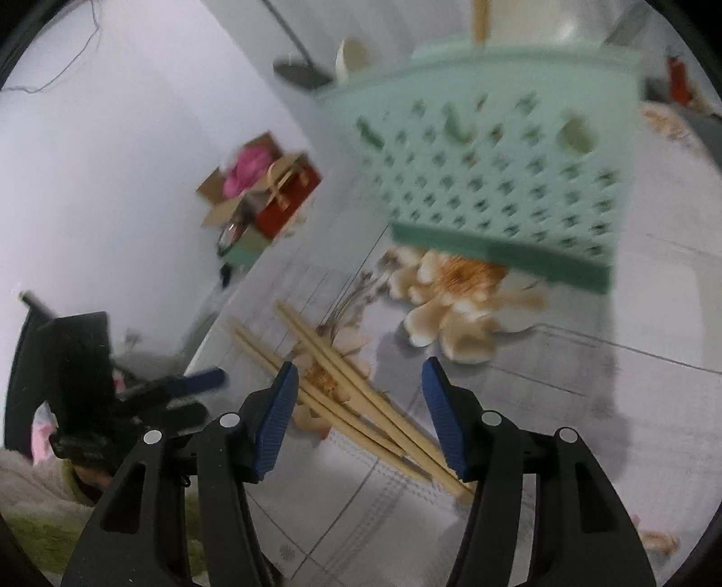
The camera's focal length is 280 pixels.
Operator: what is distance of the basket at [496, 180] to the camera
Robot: ~12.0 cm
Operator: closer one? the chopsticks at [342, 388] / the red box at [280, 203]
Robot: The chopsticks
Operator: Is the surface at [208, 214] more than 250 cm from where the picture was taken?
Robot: No
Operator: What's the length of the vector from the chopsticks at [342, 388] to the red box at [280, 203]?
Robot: ~102.4 cm
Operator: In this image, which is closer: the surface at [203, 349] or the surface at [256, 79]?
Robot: The surface at [203, 349]
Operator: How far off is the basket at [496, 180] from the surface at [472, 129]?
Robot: ~3.1 cm
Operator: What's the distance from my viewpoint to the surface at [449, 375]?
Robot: ~15.4 cm
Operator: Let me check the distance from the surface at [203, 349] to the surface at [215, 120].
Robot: ~133.5 cm
